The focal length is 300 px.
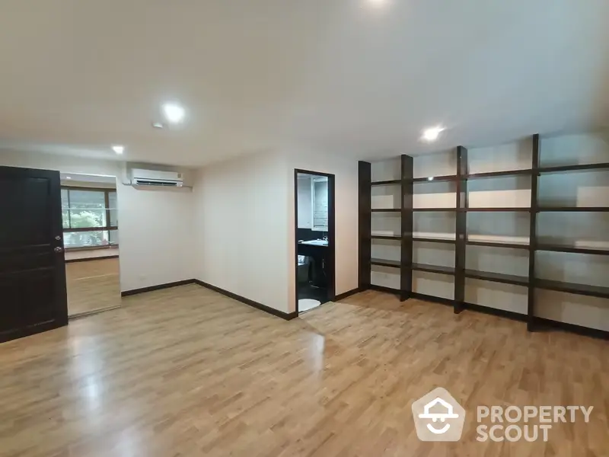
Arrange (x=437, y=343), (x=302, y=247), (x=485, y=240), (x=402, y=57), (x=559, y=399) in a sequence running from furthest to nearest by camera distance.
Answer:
(x=302, y=247) > (x=485, y=240) > (x=437, y=343) > (x=559, y=399) > (x=402, y=57)

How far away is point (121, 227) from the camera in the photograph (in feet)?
17.1

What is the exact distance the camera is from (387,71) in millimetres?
1943

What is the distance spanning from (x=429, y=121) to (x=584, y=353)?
2.95 metres

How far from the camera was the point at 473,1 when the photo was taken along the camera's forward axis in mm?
1319

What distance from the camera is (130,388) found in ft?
8.54

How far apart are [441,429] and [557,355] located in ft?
6.49

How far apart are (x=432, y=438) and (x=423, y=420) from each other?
0.55 ft

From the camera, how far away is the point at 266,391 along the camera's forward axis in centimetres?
254

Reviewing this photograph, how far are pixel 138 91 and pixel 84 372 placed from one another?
2.64 m

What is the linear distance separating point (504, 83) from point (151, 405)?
3.63 metres

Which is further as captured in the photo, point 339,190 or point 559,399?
point 339,190

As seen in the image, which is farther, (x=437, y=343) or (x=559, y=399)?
(x=437, y=343)

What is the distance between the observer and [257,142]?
388cm

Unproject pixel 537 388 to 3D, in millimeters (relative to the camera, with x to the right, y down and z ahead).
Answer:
(1998, 1365, 2547)

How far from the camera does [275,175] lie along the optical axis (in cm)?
420

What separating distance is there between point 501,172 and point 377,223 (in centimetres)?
213

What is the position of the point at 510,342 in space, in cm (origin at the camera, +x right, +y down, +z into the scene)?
(237, 131, 343)

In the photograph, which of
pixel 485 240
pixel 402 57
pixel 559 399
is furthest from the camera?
pixel 485 240

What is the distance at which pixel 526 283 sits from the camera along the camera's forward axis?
12.4 ft

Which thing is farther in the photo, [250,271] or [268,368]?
[250,271]

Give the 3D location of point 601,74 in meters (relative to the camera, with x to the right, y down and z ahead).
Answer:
(2.02, -1.05, 2.03)

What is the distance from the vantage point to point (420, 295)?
503 centimetres
